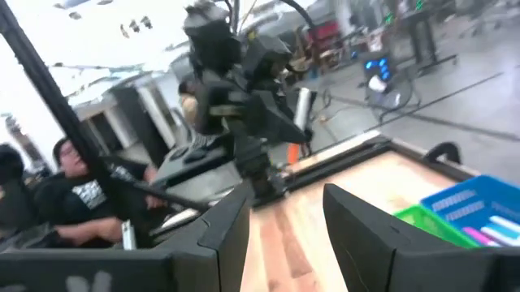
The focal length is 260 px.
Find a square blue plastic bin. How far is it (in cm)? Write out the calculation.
Position in the image: (483, 198)
Edge pixels: (467, 180), (475, 229)
Span in pixels = sqrt((475 - 467)^2 + (229 - 180)^2) = 50 px
True span ≈ 7.4 cm
Distance from the camera = focal length * true span / span in pixels = 260 * 7.4 / 50 = 38.5 cm
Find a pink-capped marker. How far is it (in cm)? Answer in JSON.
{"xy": [488, 240], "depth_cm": 35.9}
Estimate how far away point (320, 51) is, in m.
4.604
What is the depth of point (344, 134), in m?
3.128
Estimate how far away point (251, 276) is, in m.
0.488
